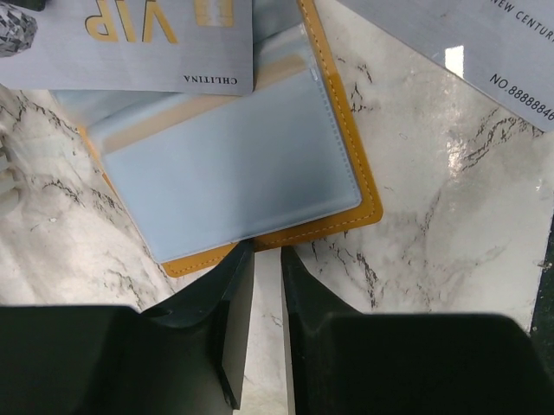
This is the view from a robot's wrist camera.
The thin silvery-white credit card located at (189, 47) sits 3.4 inches from the gripper's fingertips.
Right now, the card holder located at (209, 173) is 1.7 inches from the gripper tips.
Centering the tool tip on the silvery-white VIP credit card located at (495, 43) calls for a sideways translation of 2.9 inches to the right.
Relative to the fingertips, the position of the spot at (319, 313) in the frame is lower.
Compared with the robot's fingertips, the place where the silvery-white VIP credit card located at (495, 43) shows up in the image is higher.
